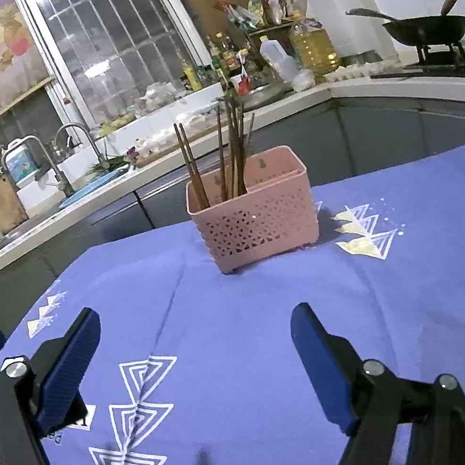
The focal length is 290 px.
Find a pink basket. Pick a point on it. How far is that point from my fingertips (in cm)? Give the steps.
Where the fingertips would meet: at (196, 316), depth: about 12.9 cm
Pink basket: at (259, 224), depth: about 37.5 cm
Forward = object depth - fingertip depth = 37.5 - 12.9 = 24.6 cm
Right of the fingertips: about 8.4 cm
Down from the fingertips: about -5.1 cm
Total distance = sqrt(forward^2 + right^2 + down^2) = sqrt(24.6^2 + 8.4^2 + (-5.1)^2) = 26.5 cm
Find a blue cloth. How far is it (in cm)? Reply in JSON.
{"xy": [235, 442], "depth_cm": 20.5}
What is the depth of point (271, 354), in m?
0.27
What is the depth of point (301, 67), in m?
1.03
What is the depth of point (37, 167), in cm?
128.6
